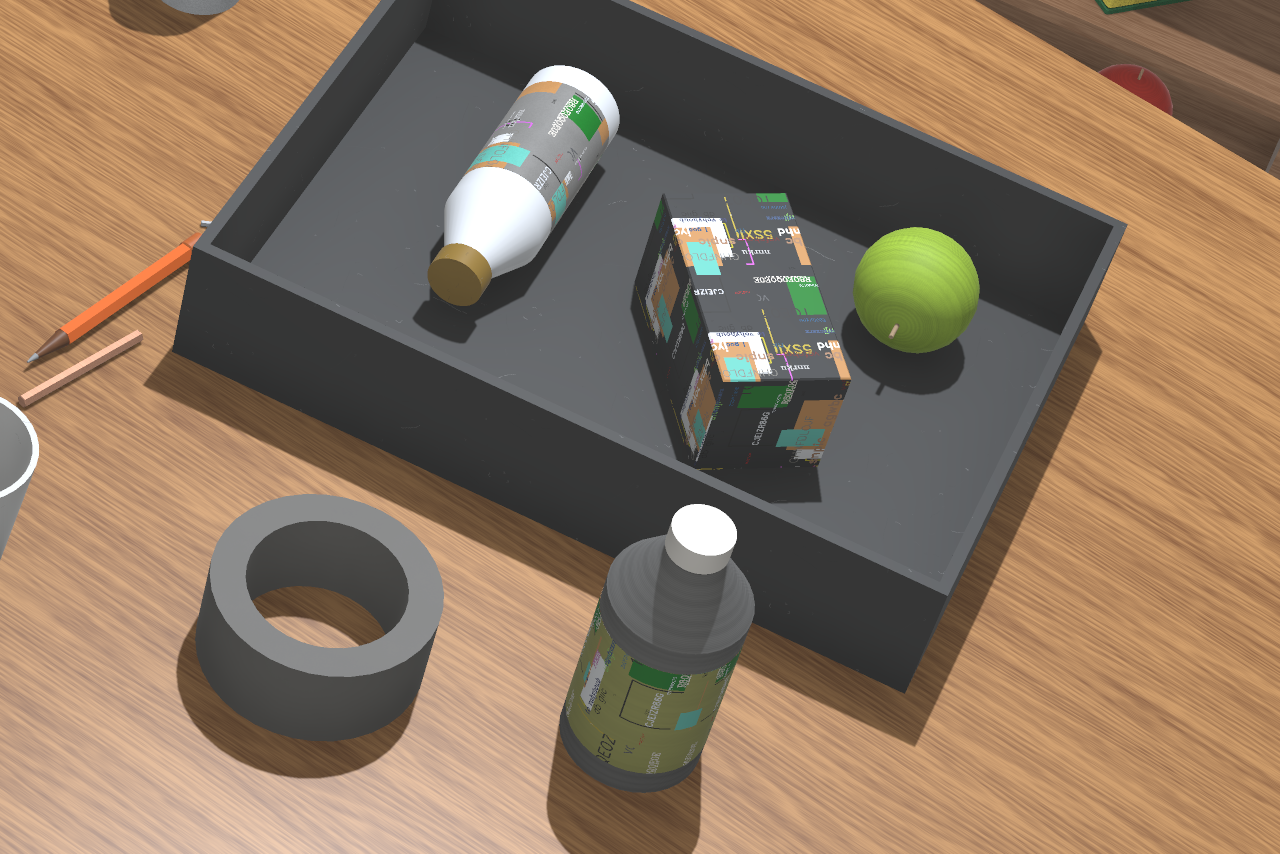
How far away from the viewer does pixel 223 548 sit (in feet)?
5.874

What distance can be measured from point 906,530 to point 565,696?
22.0cm

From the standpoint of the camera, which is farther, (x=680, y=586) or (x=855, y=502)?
(x=855, y=502)

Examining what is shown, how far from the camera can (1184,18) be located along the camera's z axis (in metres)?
3.105

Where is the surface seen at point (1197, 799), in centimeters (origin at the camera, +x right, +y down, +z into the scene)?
(27.0, 18.0, 188.5)

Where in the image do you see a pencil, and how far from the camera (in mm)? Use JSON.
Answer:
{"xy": [118, 298], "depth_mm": 1934}

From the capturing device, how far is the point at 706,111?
2.094m

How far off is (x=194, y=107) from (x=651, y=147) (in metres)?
0.248

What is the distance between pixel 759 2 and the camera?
7.266 ft

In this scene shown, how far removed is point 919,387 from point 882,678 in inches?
7.99

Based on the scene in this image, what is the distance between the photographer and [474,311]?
1994mm

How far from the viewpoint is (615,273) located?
2.035 meters

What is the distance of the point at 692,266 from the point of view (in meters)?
1.954

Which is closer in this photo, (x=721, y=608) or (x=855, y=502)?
(x=721, y=608)

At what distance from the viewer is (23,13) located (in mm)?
2072

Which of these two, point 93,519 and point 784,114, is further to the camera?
point 784,114

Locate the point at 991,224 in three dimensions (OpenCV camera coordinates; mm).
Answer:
(187, -108, 2069)

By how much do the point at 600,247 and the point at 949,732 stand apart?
0.340 meters
